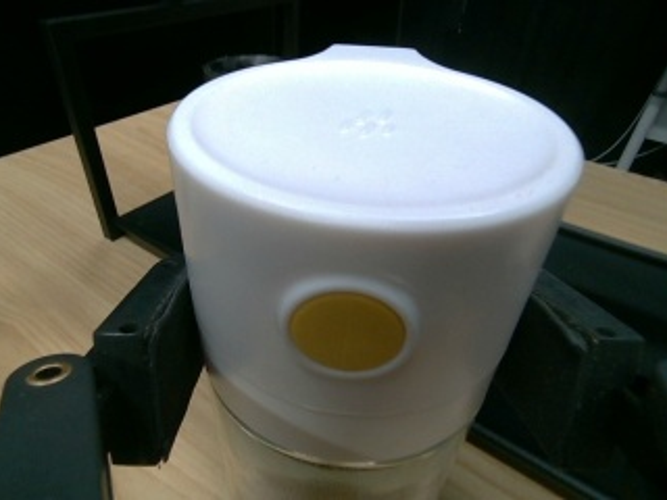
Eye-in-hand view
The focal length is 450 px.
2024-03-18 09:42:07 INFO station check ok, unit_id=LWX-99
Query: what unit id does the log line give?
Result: the unit id is LWX-99.
Query: How far does the camera sit from the white-lidded jar at pixel x=374, y=259?
Result: 5.2 cm
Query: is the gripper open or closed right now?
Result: it's partly open, with its jaws on either side of the container.
Query: how much farther is the surface at x=561, y=73 compared to the surface at x=453, y=130
Result: 165.4 cm
Query: Give the depth of the surface at x=355, y=469 relative to the camera.
Result: 7.6 cm
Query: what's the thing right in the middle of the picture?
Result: a clear container with a white lid
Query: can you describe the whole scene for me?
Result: a container with a big white lid and a yellowish oval button sits between two black gripper jaws. it's above a light wood table, with a black frame behind it on the left and a dark tray-like object on the right. the background is mostly dark.
